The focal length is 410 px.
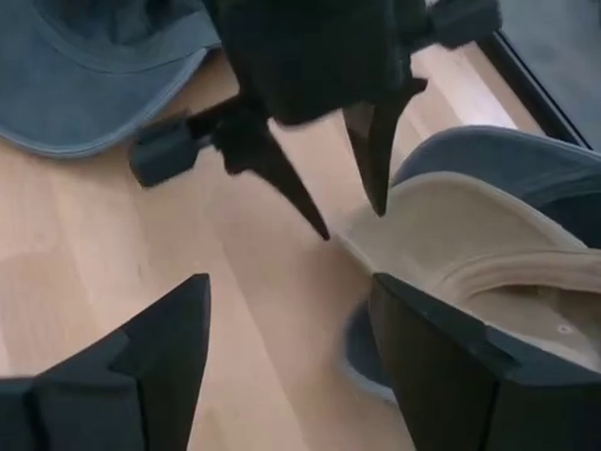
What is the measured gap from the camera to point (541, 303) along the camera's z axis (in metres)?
0.31

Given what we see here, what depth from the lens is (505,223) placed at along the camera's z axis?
308mm

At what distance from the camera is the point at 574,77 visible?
204.8 centimetres

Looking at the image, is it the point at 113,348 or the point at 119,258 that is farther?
the point at 119,258

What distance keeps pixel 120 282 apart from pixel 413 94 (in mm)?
207

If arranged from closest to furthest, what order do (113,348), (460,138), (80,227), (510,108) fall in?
(113,348) < (80,227) < (460,138) < (510,108)

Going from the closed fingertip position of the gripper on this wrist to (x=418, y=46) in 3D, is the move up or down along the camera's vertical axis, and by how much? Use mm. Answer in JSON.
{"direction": "up", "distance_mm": 97}

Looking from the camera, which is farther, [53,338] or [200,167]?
[200,167]

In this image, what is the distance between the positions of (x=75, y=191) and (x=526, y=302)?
329 millimetres

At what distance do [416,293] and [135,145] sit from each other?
0.15m

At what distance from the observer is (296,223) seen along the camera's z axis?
317 millimetres

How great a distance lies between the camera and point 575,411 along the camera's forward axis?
5.1cm

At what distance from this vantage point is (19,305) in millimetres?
231

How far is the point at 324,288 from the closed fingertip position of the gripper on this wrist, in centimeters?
19.6

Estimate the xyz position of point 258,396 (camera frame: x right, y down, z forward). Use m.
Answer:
(-0.027, 0.108, 0.255)

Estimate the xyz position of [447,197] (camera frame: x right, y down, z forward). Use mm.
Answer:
(111, -22, 322)

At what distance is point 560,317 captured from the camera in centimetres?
29.9

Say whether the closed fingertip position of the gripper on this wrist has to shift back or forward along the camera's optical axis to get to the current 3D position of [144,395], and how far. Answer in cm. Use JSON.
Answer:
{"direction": "back", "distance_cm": 5.4}

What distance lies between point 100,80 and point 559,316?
1.211 feet

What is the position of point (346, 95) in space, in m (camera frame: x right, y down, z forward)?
(0.016, -0.045, 0.143)

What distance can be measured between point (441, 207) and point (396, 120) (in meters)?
0.13

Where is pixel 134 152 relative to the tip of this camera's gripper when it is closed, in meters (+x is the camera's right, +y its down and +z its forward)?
(-0.077, -0.052, 0.071)

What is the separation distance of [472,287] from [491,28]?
0.589 feet

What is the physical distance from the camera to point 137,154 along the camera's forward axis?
0.18m

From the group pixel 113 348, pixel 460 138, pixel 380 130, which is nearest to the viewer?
pixel 113 348

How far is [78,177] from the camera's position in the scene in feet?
0.90
